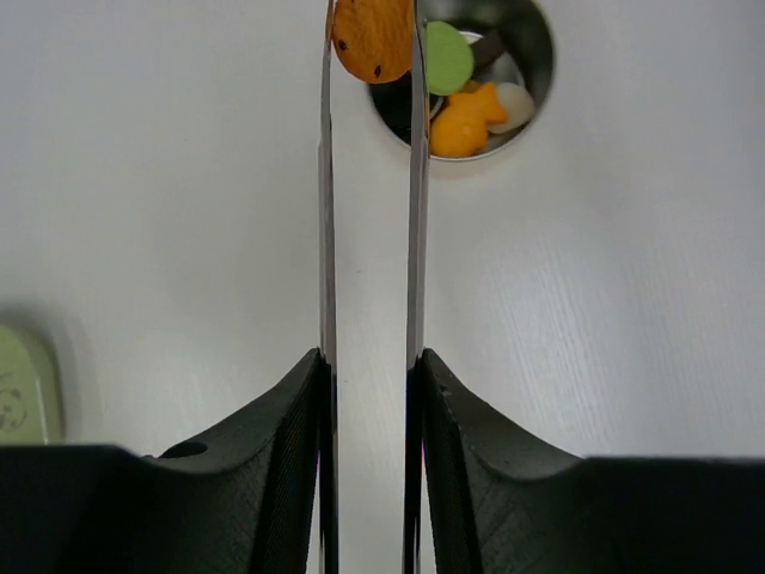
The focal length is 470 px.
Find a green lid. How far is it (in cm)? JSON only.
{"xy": [447, 48], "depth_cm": 29.2}
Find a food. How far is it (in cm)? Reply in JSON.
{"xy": [371, 29], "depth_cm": 17.5}
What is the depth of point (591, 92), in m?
0.329
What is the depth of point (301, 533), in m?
0.095
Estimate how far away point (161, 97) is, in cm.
36.4
